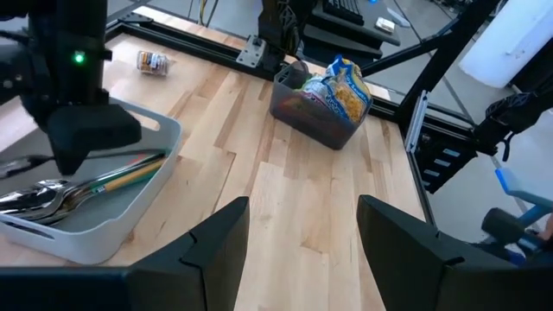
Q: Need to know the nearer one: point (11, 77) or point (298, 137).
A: Point (11, 77)
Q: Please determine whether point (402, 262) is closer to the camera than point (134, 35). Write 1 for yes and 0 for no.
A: 1
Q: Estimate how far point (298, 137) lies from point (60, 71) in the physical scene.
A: 40.6cm
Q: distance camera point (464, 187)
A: 214.5cm
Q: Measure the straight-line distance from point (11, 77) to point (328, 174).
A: 44.2cm
